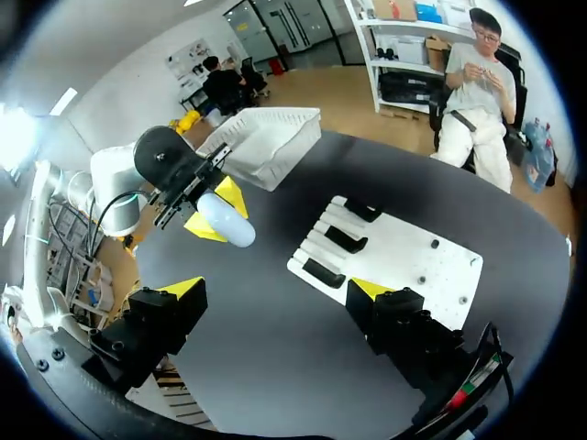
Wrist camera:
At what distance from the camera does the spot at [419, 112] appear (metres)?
1.370 metres

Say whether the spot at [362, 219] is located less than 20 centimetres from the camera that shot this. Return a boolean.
false

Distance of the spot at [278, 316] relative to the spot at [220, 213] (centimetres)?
21.1 centimetres

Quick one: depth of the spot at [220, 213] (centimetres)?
14.2 centimetres

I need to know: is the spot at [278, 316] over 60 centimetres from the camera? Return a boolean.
false

